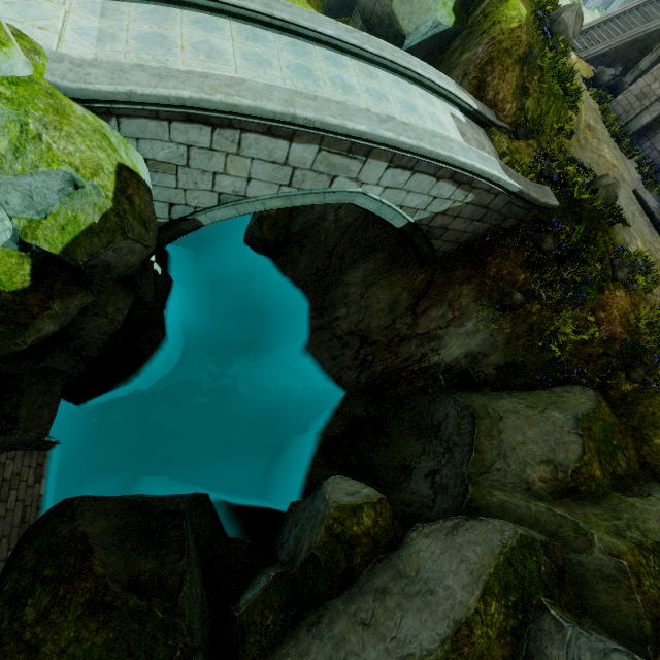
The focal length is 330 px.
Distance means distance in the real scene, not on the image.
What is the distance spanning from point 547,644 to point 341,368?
9026mm

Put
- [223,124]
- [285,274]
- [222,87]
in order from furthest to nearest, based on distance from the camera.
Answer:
[285,274] → [223,124] → [222,87]

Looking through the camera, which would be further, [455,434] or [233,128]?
[455,434]

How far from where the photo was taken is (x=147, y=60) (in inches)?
223

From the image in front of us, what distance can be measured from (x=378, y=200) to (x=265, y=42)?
13.0 feet

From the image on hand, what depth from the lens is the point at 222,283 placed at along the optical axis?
15070 mm

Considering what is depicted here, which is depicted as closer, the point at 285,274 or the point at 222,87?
the point at 222,87

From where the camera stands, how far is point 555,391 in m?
9.18

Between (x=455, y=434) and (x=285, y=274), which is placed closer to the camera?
(x=455, y=434)

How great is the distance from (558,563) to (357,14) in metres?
18.1

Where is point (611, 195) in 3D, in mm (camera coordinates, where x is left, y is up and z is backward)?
(-7904, 3785, -9281)

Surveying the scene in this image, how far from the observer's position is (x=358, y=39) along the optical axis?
7.64 meters

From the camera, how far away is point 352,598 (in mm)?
6344

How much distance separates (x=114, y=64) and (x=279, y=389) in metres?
10.7

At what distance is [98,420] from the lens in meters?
11.4

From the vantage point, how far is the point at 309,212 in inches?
525

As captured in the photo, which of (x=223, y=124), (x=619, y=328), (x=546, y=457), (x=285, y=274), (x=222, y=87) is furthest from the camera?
(x=285, y=274)

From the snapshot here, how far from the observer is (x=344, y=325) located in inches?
500

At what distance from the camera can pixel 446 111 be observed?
897 cm

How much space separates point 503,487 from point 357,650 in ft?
14.3

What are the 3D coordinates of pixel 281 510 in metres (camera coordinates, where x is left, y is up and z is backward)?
(1.54, -5.71, -10.41)

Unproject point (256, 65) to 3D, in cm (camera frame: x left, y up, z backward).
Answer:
(143, 512, -639)

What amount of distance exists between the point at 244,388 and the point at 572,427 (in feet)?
35.6
